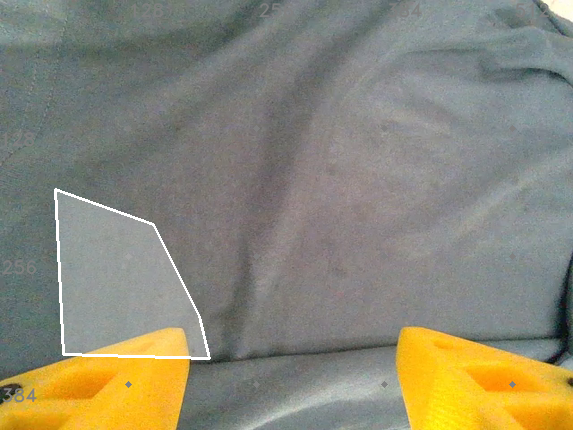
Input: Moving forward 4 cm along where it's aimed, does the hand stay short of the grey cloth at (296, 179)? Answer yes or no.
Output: Yes.
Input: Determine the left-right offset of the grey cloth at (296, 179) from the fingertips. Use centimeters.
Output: Right: 0.2 cm.
